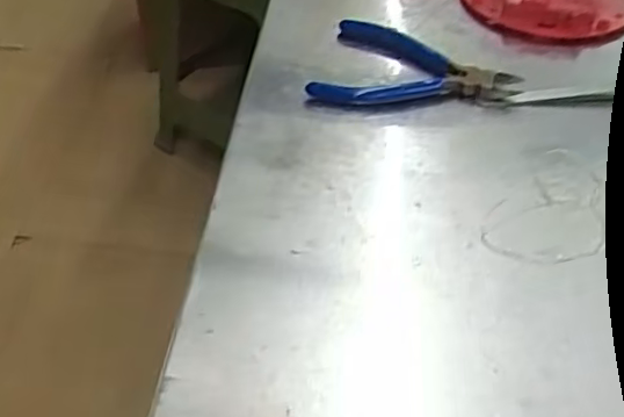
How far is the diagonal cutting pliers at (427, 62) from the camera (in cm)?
45.8
